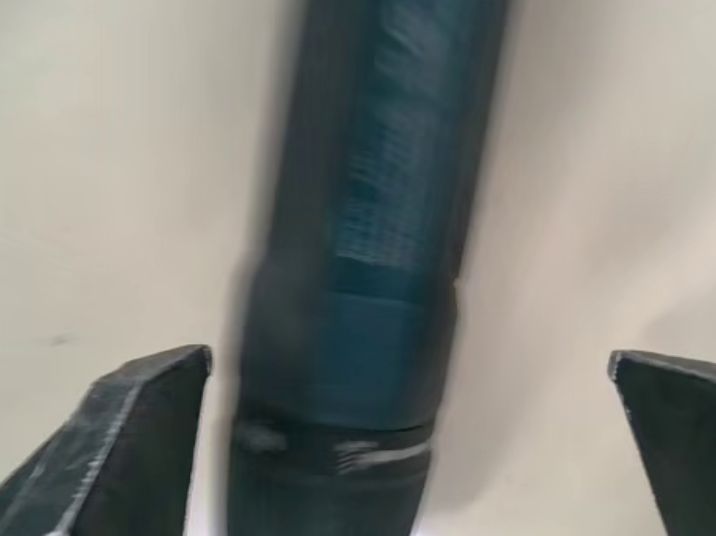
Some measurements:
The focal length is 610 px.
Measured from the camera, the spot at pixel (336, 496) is 89 millimetres away.
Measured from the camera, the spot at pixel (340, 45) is 81 millimetres away.
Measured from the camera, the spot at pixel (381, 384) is 85 millimetres away.
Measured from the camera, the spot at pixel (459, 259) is 89 millimetres away.
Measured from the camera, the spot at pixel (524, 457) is 101 millimetres away.
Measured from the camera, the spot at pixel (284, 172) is 88 millimetres away.
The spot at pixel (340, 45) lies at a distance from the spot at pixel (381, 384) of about 46 millimetres.
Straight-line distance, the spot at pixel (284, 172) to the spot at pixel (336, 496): 48 millimetres.
